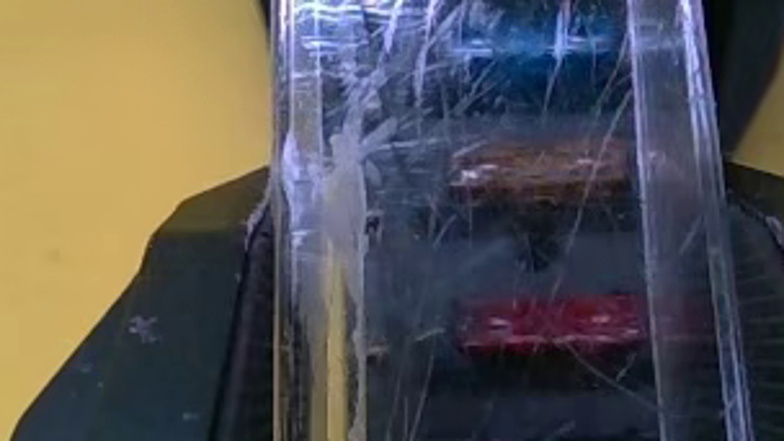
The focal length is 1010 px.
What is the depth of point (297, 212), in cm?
8.9
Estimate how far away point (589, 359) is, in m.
0.085
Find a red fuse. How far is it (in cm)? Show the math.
Position in the image: (501, 326)
Edge pixels: (459, 327), (642, 322)
Apparent size = sqrt((642 - 459)^2 + (327 - 322)^2) = 183 px
Real size ≈ 1.6 cm
Distance = focal length * real size / apparent size = 1010 * 1.6 / 183 = 8.8 cm
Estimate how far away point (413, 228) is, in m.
0.089
